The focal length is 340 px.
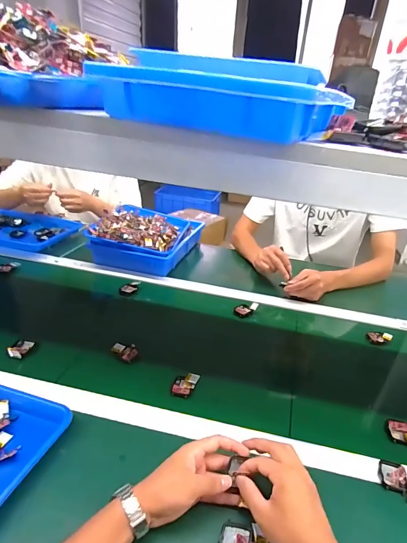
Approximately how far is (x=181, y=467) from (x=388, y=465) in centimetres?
30.5

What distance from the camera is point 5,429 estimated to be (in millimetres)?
485

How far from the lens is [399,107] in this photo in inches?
20.39

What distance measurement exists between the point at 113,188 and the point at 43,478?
1.013 metres

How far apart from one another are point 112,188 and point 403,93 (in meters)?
0.977

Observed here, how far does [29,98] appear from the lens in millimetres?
346

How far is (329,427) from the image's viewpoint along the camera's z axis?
0.536 metres

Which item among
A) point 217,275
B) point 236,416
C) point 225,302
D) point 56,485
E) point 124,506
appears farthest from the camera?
point 217,275

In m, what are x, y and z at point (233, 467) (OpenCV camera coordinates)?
(0.039, 0.249, 0.398)

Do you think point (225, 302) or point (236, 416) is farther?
point (225, 302)

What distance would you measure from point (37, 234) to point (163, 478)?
0.886 m

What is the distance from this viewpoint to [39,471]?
0.435 meters

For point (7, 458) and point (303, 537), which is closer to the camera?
point (303, 537)

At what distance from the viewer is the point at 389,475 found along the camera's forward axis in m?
0.422

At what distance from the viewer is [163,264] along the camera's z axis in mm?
910

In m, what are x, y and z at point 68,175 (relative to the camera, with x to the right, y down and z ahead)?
(-0.460, -0.325, 1.260)

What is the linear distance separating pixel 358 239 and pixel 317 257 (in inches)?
5.48

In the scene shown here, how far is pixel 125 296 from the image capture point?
0.848 metres

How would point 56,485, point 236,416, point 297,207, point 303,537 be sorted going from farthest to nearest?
1. point 297,207
2. point 236,416
3. point 56,485
4. point 303,537

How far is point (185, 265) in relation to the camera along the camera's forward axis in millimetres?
1058

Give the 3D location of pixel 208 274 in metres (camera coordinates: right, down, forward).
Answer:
(0.024, 0.014, 1.196)

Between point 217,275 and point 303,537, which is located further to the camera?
point 217,275

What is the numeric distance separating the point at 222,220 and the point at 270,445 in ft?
7.550
